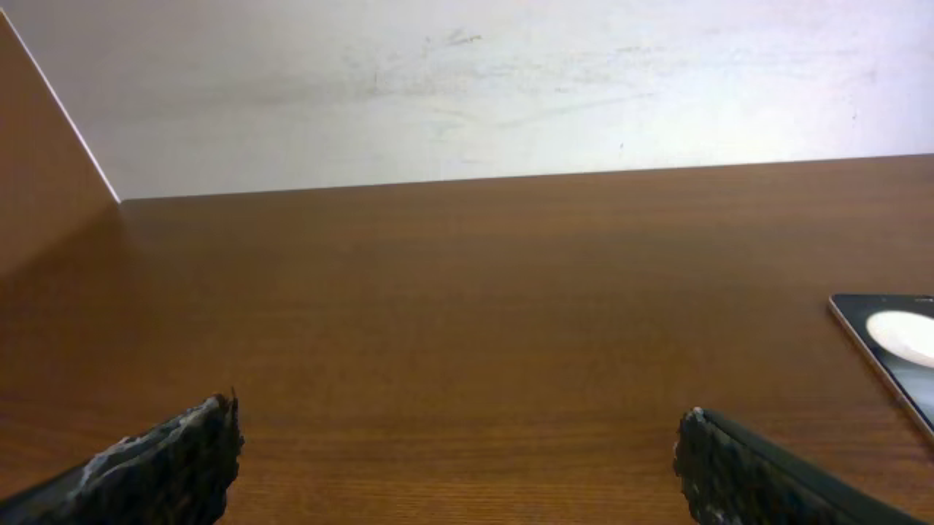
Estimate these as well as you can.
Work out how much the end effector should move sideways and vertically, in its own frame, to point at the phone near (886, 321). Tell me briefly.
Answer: It's 300 mm right and 113 mm down.
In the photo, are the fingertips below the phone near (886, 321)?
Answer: Yes.
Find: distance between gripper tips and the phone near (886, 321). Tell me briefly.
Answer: The gap is 385 mm.
